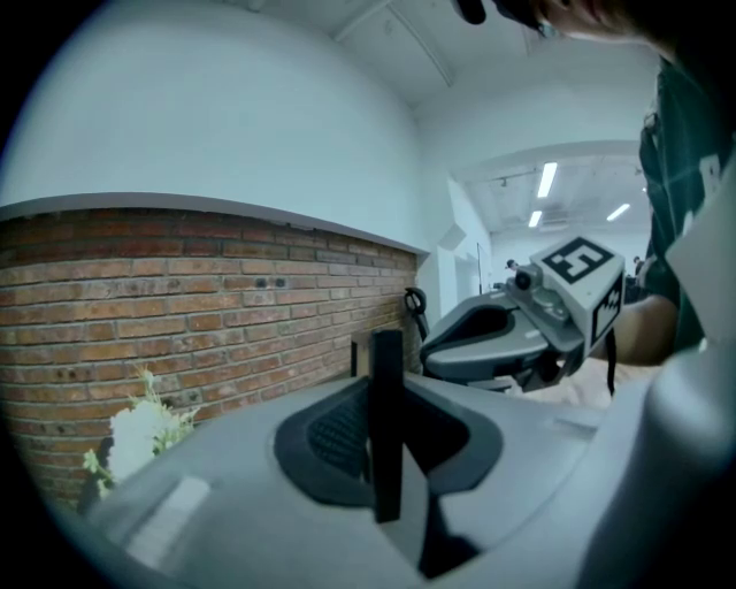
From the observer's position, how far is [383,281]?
108.9 centimetres

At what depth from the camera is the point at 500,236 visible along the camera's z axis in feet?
16.111

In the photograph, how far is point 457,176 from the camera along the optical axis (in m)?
1.316

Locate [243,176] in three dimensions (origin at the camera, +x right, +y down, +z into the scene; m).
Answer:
(-0.396, -0.351, 0.392)

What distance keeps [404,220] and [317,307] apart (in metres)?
0.753

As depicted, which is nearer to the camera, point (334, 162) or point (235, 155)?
point (235, 155)

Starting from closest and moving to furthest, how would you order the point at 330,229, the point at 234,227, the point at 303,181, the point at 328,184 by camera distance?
1. the point at 234,227
2. the point at 303,181
3. the point at 328,184
4. the point at 330,229

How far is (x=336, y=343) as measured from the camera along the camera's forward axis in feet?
2.650

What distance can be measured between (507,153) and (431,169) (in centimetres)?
63.2

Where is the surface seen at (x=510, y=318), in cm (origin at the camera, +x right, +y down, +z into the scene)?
(12.6, 2.4, 13.7)

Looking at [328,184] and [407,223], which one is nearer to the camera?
[328,184]

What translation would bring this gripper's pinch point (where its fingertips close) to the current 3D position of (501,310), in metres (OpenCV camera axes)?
(0.117, -0.036, 0.039)

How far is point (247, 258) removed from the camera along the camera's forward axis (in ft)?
1.734

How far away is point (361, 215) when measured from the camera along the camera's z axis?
76.9 cm

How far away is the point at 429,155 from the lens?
1.325 metres

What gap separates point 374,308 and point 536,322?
91.6 centimetres

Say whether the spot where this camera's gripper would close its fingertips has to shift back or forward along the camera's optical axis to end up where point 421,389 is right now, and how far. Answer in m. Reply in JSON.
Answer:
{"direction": "back", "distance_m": 0.019}

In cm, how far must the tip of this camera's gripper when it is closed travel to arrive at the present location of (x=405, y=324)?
119.6

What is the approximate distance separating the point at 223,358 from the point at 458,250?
219.3 cm

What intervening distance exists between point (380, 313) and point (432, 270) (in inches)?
23.11

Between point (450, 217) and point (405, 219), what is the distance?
1.338 ft

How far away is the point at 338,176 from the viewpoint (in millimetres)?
667

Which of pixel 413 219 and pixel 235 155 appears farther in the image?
pixel 413 219

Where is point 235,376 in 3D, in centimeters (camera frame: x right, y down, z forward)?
(-48.1, 29.1, 47.1)

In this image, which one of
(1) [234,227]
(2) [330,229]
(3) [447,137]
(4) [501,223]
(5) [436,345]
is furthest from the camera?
(4) [501,223]

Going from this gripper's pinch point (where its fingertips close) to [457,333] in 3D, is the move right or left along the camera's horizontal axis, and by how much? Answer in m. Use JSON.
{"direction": "right", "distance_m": 0.071}

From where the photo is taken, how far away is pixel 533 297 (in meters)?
0.126
